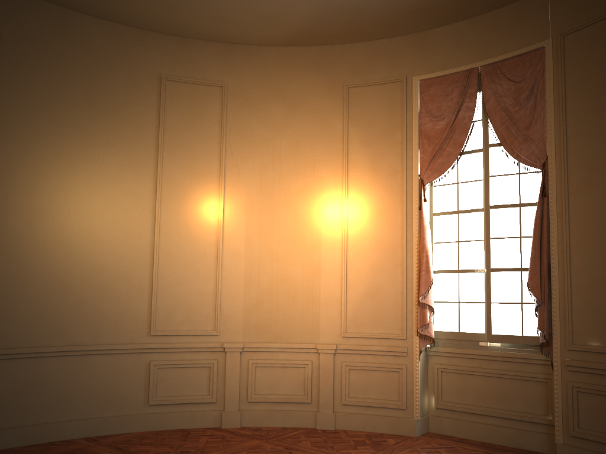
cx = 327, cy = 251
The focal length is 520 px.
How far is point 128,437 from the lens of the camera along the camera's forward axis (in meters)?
5.13

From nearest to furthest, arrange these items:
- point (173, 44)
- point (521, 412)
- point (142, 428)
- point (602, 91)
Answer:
point (602, 91), point (521, 412), point (142, 428), point (173, 44)

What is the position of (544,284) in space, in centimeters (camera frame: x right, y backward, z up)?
(191, -460, -29)

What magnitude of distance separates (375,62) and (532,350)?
11.4 ft

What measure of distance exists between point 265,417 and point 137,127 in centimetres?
338

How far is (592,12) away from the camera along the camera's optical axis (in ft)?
14.7

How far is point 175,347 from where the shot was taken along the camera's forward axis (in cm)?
551

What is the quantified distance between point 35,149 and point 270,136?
2350mm

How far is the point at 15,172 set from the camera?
16.1 feet

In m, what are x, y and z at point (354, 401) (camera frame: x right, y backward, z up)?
(0.28, -5.53, -1.59)

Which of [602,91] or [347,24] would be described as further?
[347,24]

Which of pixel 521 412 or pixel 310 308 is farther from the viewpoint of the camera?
pixel 310 308

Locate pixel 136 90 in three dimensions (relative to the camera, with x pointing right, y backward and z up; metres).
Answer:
(-2.04, -5.61, 1.72)

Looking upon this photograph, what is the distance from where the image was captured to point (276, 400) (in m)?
5.64

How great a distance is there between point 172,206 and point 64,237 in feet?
3.62

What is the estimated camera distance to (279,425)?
561cm

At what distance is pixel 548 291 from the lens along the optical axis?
474cm

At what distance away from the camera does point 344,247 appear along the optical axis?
5.71m

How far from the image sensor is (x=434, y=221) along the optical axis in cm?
567

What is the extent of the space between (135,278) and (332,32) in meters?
3.38

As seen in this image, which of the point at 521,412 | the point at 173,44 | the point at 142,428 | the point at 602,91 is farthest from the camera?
the point at 173,44

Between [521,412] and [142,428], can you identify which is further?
[142,428]

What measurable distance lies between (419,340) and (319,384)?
117 cm
